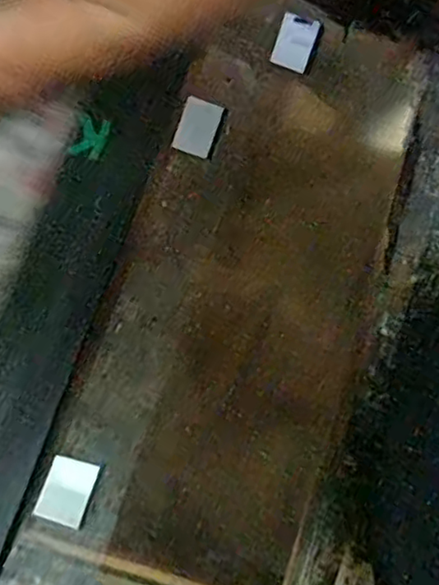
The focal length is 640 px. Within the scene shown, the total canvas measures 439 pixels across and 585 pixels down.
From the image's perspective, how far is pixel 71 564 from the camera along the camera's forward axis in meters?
0.435

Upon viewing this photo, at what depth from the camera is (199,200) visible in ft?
1.508

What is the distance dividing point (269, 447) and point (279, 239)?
0.144 m

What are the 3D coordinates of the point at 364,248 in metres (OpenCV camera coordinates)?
(0.106, -0.033, 0.464)

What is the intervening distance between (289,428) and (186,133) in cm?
21.8

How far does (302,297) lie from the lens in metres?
0.466

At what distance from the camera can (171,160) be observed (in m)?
0.450

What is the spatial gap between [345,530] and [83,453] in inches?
7.07

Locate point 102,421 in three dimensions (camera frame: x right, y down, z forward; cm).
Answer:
(-7.8, 8.3, 44.6)

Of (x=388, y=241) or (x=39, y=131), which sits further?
(x=388, y=241)

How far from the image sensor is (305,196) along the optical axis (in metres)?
0.465

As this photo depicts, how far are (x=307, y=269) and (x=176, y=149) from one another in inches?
5.06

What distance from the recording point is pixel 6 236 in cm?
18.4

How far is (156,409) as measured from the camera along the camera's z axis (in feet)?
1.493

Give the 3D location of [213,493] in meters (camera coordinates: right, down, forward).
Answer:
(-0.003, 0.132, 0.455)

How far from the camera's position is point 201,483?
0.455 metres

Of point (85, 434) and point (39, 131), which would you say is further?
point (85, 434)

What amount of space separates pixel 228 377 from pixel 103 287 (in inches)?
4.23

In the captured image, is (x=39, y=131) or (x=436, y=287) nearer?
(x=39, y=131)

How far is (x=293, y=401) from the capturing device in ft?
1.506

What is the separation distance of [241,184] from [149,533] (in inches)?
9.49
